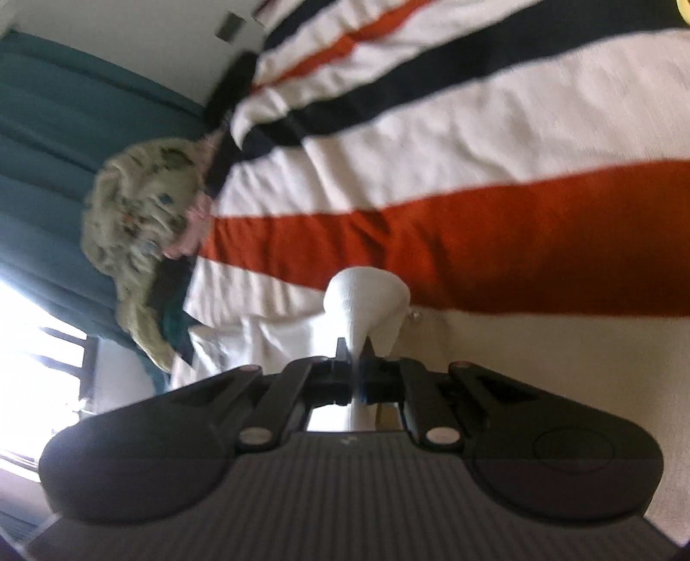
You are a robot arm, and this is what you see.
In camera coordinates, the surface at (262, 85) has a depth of 634mm.
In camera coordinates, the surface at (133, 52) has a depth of 1118mm.
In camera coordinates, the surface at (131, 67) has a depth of 1233mm.
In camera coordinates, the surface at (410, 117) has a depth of 281mm.
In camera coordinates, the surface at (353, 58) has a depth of 412mm.
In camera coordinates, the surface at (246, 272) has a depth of 445mm.
